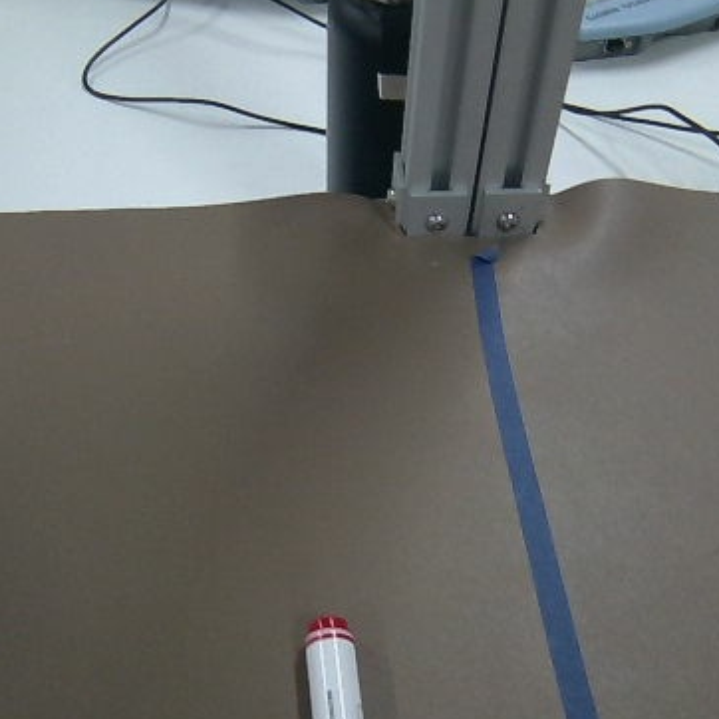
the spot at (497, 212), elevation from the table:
1.7 cm
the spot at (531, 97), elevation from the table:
7.2 cm
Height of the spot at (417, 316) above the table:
0.0 cm
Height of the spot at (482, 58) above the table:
9.0 cm
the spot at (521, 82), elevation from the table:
7.8 cm
